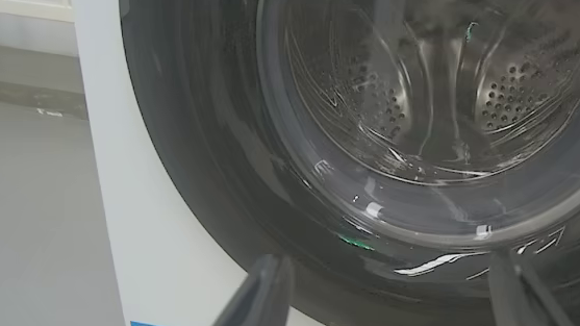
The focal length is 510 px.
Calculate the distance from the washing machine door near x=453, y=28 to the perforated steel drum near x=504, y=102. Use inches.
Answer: 3.0in
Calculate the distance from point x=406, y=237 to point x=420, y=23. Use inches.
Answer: 7.3in
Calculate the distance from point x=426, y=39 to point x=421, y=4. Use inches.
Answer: 1.1in
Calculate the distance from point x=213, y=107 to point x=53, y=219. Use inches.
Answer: 27.4in
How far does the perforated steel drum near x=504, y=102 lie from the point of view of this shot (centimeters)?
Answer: 41.1cm
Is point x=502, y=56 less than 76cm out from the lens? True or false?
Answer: true
